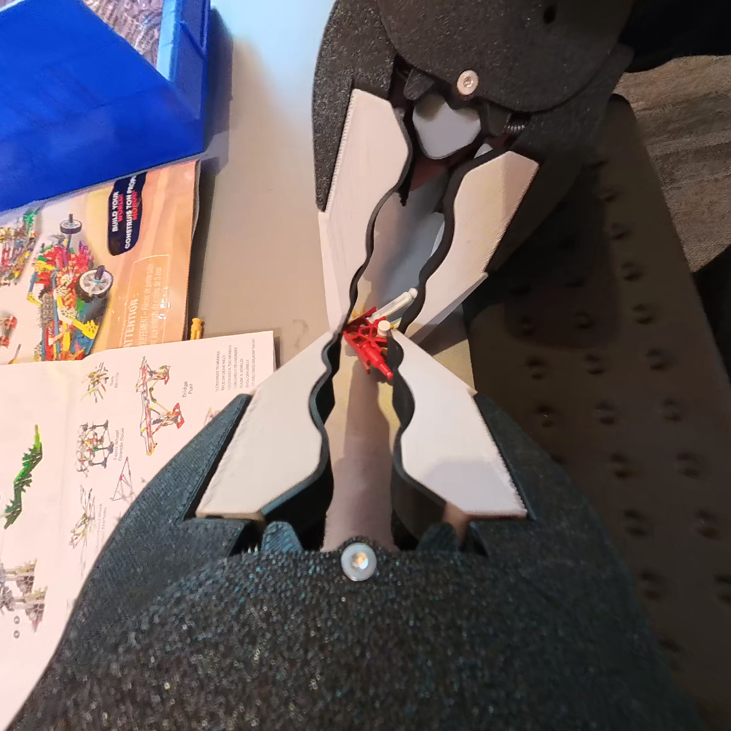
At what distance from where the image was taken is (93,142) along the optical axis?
0.232 meters

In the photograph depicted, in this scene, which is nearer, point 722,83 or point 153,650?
point 153,650

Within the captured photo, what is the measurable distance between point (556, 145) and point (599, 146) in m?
0.090

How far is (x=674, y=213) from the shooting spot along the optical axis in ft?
3.025

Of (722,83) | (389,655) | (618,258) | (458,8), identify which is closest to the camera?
(389,655)

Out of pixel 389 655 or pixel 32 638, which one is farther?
pixel 32 638

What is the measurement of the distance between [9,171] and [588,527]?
42.7 centimetres

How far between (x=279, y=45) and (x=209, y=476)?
1.171 ft

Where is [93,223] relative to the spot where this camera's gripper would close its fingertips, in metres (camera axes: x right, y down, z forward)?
(-0.215, -0.097, 0.090)

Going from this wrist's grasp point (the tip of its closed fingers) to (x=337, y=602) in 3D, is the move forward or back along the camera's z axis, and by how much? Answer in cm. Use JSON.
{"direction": "back", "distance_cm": 10.5}

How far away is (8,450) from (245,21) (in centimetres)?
39.6

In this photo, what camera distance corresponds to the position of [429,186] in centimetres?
19.8

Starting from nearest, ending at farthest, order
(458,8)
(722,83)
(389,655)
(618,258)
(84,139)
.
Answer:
(389,655) < (458,8) < (618,258) < (84,139) < (722,83)

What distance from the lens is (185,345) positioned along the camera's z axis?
0.637 feet

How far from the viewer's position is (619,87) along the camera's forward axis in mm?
1051

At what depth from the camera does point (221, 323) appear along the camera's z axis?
0.686 ft

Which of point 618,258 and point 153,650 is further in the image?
point 618,258

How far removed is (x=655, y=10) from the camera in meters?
0.157

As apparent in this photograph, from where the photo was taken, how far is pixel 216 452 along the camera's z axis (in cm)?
7.5

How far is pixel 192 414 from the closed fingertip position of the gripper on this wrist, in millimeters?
116

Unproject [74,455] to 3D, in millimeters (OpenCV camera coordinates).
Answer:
(-184, 57, 194)

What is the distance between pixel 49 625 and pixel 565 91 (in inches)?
13.90

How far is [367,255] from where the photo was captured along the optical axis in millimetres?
132

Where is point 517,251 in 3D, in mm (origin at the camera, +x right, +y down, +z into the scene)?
(78, -59, 157)

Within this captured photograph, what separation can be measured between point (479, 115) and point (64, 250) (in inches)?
12.52

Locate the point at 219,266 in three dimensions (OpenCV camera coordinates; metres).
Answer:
(-0.105, -0.071, 0.221)

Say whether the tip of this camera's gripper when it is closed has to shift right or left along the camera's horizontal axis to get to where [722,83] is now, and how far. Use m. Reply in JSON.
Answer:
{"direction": "right", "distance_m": 1.146}
